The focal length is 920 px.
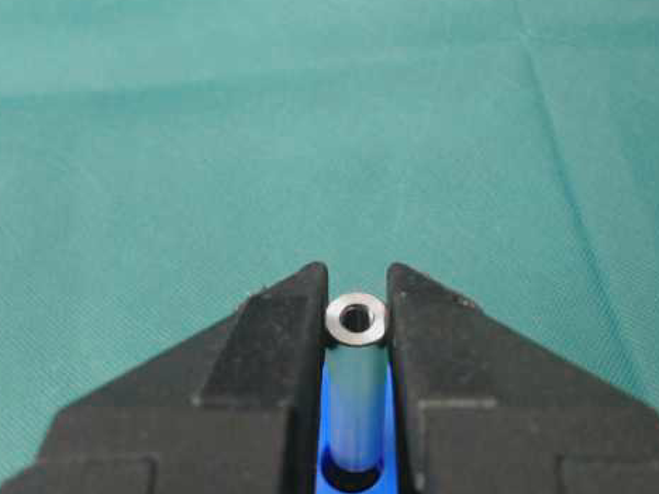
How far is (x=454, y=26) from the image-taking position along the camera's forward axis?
330 mm

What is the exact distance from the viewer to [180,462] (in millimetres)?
84

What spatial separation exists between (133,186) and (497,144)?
0.390 ft

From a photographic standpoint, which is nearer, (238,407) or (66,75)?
(238,407)

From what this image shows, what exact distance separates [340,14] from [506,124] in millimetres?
77

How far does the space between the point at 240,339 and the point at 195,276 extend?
0.164m

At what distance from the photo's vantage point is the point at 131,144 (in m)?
0.305

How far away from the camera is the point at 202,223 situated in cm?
28.7

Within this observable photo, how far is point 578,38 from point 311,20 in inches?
3.76

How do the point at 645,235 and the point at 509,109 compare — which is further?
the point at 509,109

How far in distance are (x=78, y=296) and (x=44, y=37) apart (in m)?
0.112

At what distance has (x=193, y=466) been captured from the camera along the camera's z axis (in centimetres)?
8.3

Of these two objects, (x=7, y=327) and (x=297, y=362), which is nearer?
(x=297, y=362)

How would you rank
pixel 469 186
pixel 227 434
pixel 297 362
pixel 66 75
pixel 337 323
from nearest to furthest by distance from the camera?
1. pixel 227 434
2. pixel 297 362
3. pixel 337 323
4. pixel 469 186
5. pixel 66 75

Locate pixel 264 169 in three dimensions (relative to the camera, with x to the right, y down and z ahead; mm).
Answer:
(-21, -25, 298)

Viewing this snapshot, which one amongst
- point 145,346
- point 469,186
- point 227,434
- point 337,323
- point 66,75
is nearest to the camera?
point 227,434

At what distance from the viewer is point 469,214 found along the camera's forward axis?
0.284 metres

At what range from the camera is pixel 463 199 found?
288 mm

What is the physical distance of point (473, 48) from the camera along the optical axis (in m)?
0.323

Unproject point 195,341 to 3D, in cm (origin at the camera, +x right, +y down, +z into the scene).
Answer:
(-1.7, 1.2, 11.4)

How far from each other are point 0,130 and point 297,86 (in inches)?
3.97

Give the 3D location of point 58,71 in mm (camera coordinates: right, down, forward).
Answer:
(-95, -62, 325)

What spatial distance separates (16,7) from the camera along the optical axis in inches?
13.53
